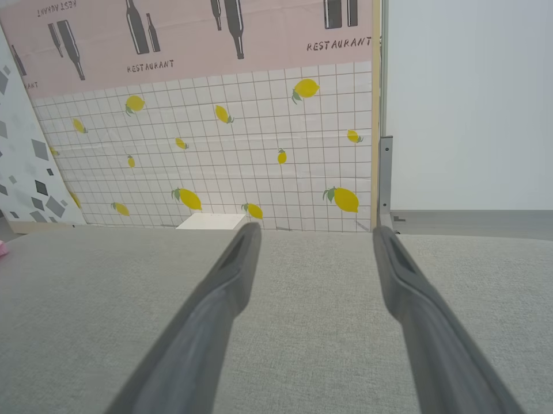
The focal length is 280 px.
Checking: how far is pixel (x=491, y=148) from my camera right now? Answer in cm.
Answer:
85.0cm
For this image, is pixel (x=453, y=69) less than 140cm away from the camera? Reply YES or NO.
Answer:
YES
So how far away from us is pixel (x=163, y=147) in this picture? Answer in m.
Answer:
1.052m
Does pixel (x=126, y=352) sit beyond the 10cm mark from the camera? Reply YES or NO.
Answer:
YES
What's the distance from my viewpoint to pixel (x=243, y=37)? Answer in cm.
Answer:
81.1cm
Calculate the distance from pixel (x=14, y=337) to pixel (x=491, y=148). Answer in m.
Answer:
1.166m
